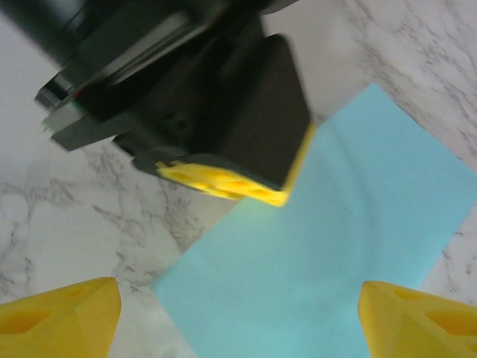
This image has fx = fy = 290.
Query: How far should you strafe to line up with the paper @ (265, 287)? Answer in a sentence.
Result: The horizontal offset in the image from the tool tip to the paper @ (265, 287) is 13 mm to the right.
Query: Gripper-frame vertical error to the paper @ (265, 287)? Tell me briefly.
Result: Move 37 mm down.
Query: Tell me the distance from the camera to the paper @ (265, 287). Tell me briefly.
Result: The paper @ (265, 287) sits 145 mm from the camera.
